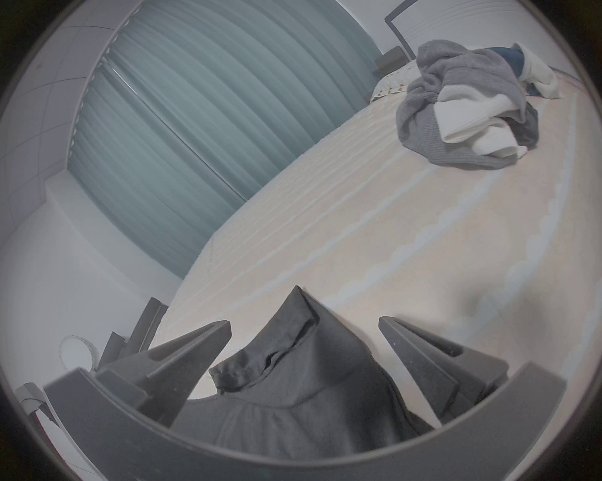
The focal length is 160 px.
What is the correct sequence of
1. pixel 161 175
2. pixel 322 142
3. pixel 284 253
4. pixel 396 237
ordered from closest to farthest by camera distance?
pixel 396 237
pixel 284 253
pixel 322 142
pixel 161 175

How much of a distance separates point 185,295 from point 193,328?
384 millimetres

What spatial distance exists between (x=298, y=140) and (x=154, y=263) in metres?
2.339

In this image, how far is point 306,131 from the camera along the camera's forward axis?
44.20 inches

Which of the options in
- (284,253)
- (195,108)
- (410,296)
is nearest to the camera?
(410,296)

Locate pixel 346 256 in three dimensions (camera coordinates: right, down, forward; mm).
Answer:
(52, 18, 179)

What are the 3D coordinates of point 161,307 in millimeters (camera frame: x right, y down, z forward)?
(-1729, 828, 1556)

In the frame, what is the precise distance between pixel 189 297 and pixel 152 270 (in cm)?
190.9

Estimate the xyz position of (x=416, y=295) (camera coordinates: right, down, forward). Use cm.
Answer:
(8.7, 4.1, 10.3)

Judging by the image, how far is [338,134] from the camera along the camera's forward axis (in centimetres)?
66.5

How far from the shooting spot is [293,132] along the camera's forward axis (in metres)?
1.124

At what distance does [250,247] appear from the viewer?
41.9 cm

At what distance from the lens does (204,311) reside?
1.183 ft

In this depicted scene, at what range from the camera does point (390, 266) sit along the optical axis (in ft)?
0.441

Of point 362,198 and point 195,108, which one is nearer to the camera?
point 362,198

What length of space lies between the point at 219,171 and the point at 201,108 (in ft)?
1.844

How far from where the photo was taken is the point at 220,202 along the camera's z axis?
141.5 cm

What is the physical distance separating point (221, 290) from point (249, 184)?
1170 mm

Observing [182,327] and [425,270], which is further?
[182,327]

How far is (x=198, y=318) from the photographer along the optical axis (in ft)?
1.167

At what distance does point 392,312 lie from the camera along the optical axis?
10.8 cm

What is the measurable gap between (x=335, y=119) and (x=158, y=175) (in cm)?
170.1

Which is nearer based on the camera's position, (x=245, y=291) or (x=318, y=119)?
(x=245, y=291)
